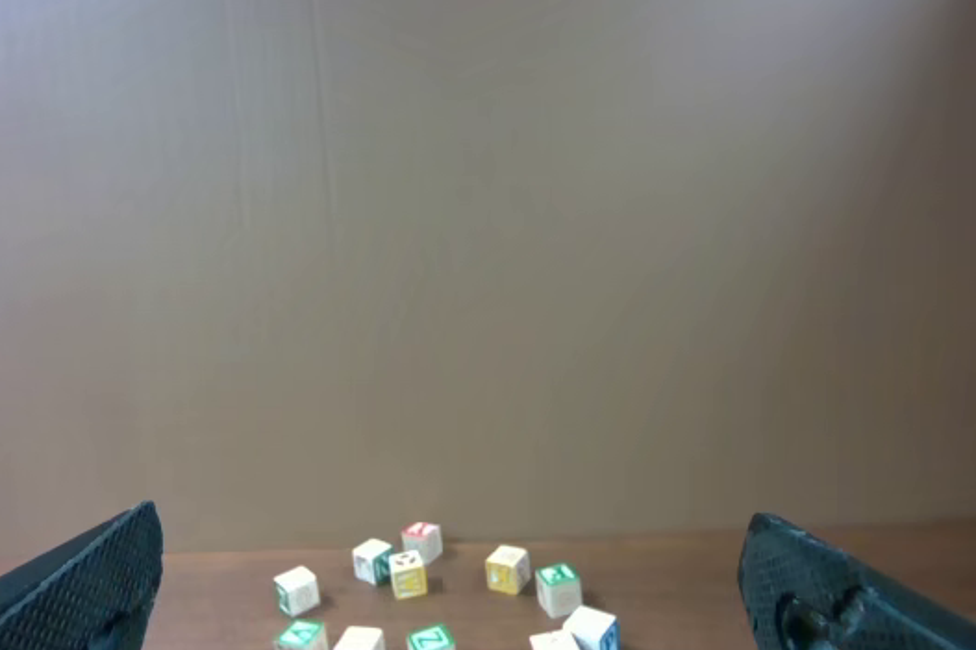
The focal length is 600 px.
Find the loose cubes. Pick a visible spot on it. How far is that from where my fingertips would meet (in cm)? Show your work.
Where the fingertips would meet: at (450, 540), depth ~ 9.5 cm
Loose cubes: at (508, 571), depth ~ 54.3 cm
Ahead = object depth - fingertip depth = 54.3 - 9.5 = 44.8 cm
Right of the fingertips ~ 5.1 cm
Down from the fingertips ~ 19.3 cm
Distance = sqrt(ahead**2 + right**2 + down**2) = sqrt(44.8**2 + 5.1**2 + 19.3**2) = 49.0 cm
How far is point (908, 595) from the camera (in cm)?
6.7
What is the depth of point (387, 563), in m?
0.594
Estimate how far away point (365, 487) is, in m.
0.670
